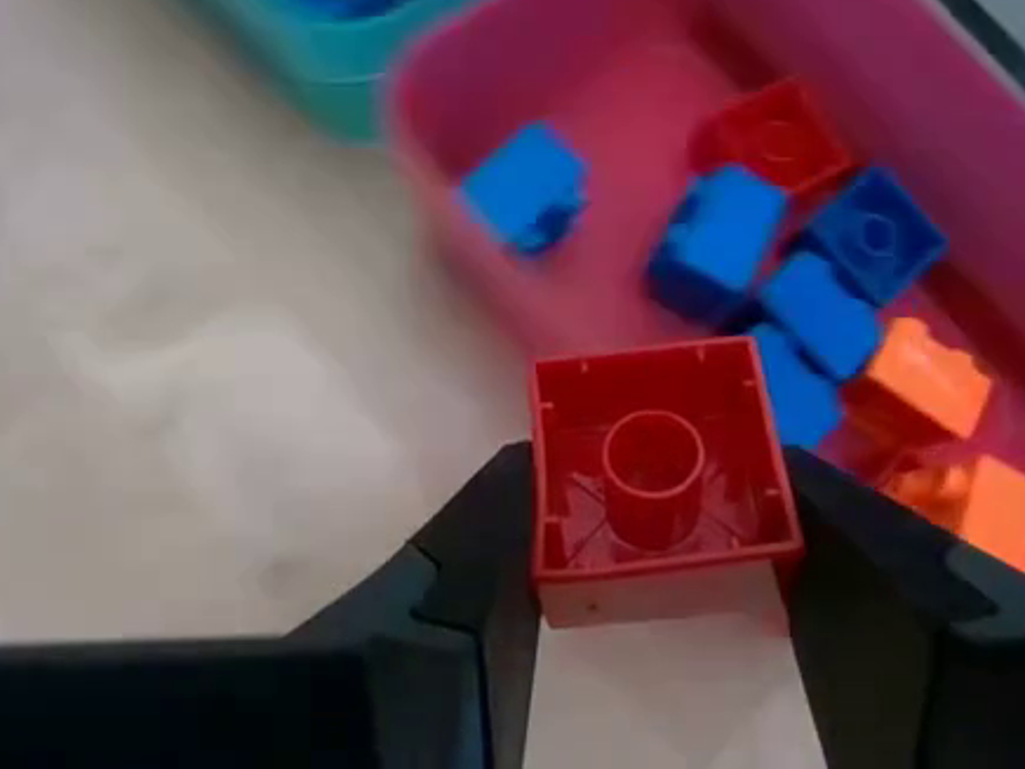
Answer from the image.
The teal bin seen at (330, 55) is the destination. Which way should the small blue brick seen at (833, 325) be pushed: left or right?
a. right
b. left
Answer: b. left
For grasp planning: is the width of the red block seen at (671, 537) more than 0.5 inches?
a. Yes
b. No
Answer: a. Yes
to bring the small blue brick seen at (833, 325) to the red block seen at (671, 537), closer to camera or farther from camera?
a. farther
b. closer
Answer: b. closer
right or left: to end up in the horizontal centre of the frame, which way does the red block seen at (671, 537) move?
a. right
b. left
Answer: b. left
Can you tell me if the blue block seen at (523, 189) is right or left of the teal bin seen at (330, 55) in this shot?
a. right
b. left
Answer: a. right
Judging by the image, which way, down or up, should the blue block seen at (523, 189) go to reach the red block seen at (671, 537)?
a. down
b. up
Answer: a. down
